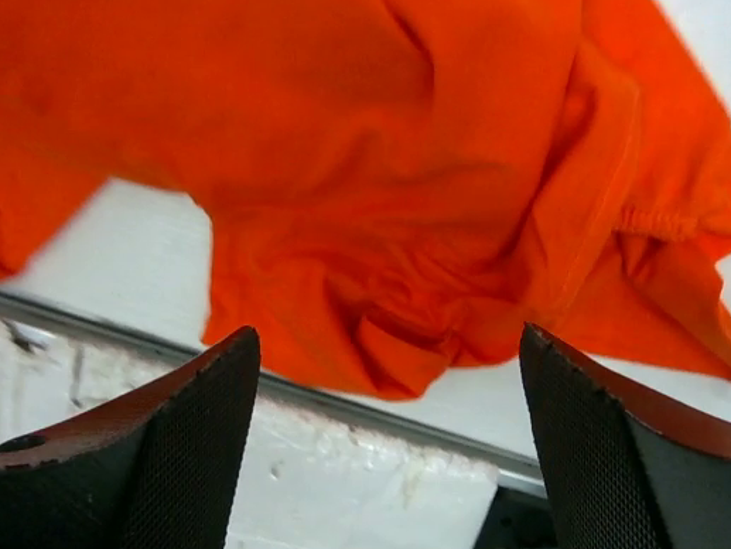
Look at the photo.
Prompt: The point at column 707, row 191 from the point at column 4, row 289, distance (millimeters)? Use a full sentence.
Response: The distance from the point at column 707, row 191 to the point at column 4, row 289 is 364 mm.

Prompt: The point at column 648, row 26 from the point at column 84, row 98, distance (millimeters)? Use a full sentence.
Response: The distance from the point at column 648, row 26 to the point at column 84, row 98 is 261 mm.

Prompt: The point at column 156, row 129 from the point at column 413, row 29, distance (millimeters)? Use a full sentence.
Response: The distance from the point at column 156, row 129 to the point at column 413, row 29 is 128 mm.

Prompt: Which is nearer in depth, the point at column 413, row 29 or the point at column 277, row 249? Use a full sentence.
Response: Looking at the point at column 413, row 29 and the point at column 277, row 249, what sits nearer the lens is the point at column 413, row 29.

